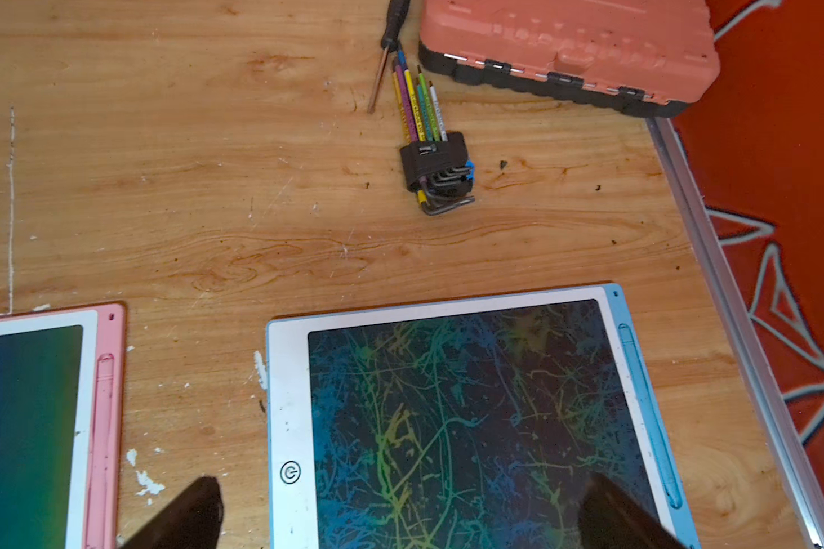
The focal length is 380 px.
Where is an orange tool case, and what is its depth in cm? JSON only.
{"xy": [568, 21], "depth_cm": 32.3}
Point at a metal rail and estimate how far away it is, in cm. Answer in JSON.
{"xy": [739, 331], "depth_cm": 33.7}
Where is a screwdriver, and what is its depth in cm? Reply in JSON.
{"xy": [387, 39], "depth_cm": 35.3}
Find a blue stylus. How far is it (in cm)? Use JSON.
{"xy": [646, 402], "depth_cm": 28.7}
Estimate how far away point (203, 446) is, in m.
0.25
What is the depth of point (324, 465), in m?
0.25
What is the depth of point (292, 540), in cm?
23.7
